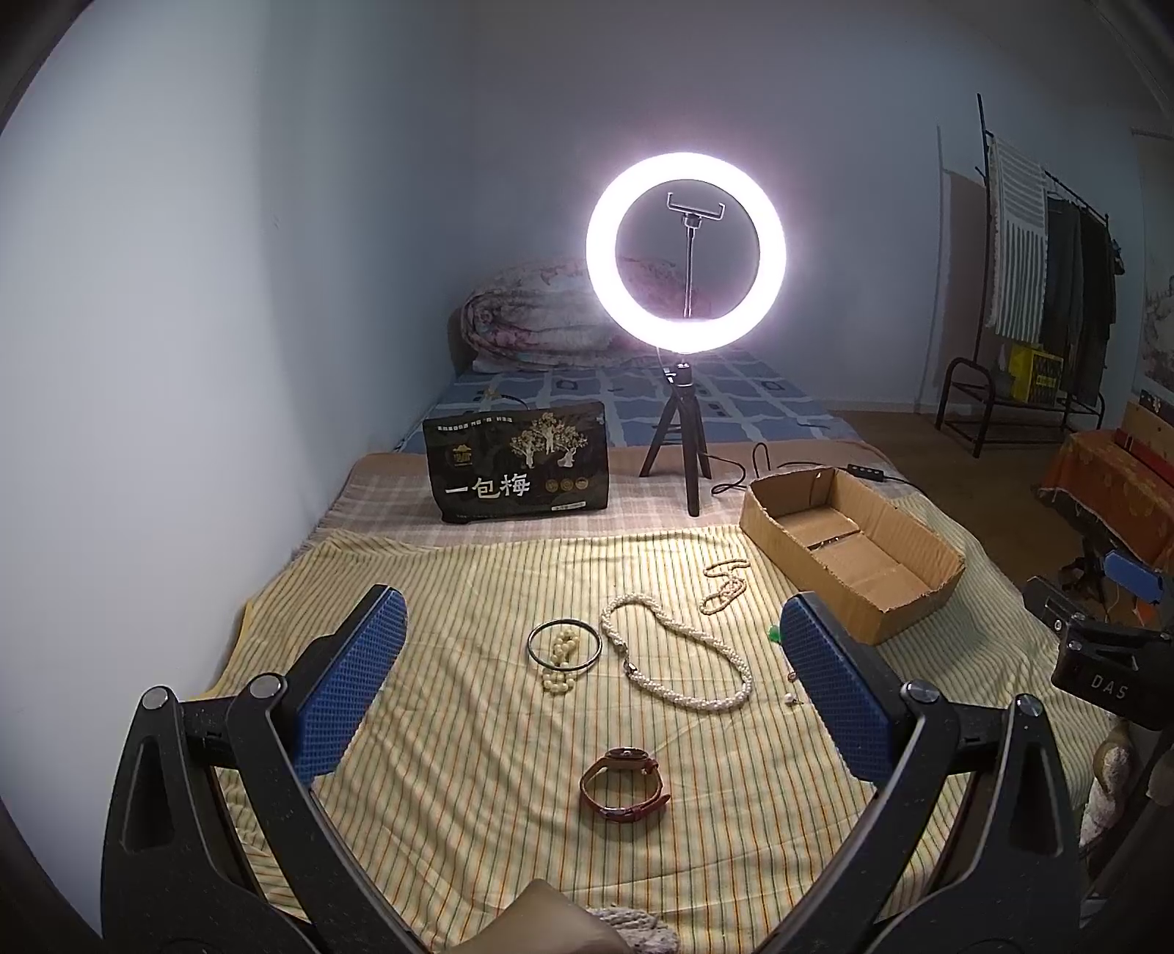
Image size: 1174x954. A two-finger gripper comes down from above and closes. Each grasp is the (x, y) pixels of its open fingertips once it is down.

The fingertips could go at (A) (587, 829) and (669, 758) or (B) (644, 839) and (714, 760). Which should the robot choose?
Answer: A

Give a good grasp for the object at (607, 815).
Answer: [[565, 782], [684, 791]]

